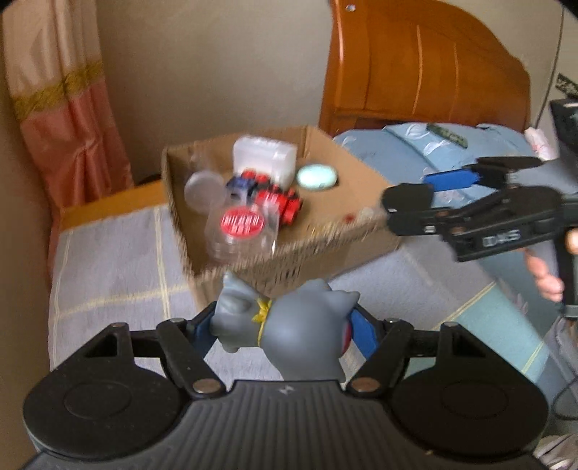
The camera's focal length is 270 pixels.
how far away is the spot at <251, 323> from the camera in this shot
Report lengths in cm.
12.3 centimetres

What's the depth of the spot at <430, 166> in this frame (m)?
0.752 metres

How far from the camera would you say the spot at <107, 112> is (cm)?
51.9 centimetres

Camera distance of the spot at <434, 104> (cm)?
89.6 centimetres

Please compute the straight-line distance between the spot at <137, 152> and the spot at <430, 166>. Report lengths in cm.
99.0 centimetres

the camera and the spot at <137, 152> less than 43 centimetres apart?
No

